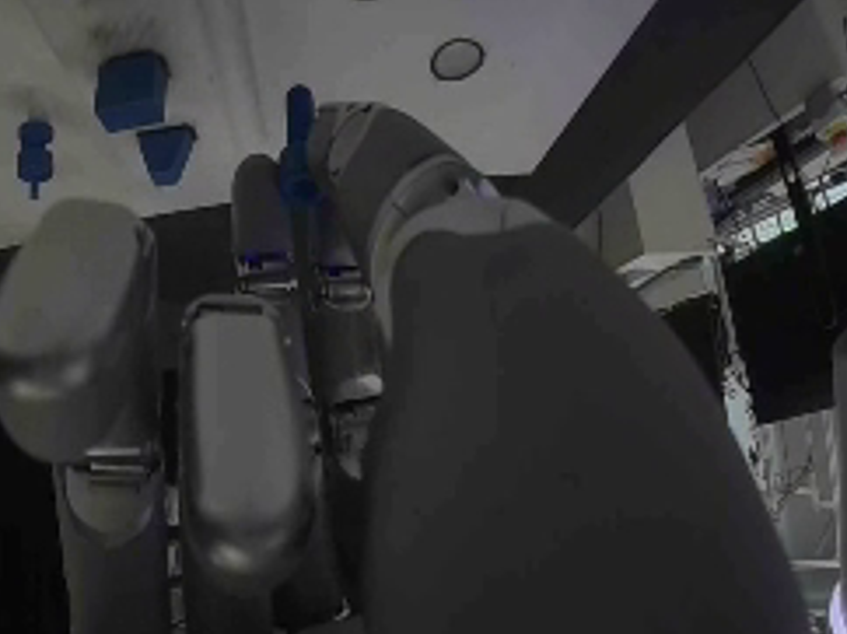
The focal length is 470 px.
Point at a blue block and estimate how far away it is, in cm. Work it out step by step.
Position in the image: (134, 85)
Opposite edges: (131, 54), (131, 131)
Span in the image = 131 - 54 = 77 px
Physical span ≈ 2.1 cm
Depth = focal length × physical span / span in the image = 470 × 2.1 / 77 = 12.8 cm
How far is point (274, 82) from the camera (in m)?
0.168
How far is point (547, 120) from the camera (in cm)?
24.1
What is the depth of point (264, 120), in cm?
18.9
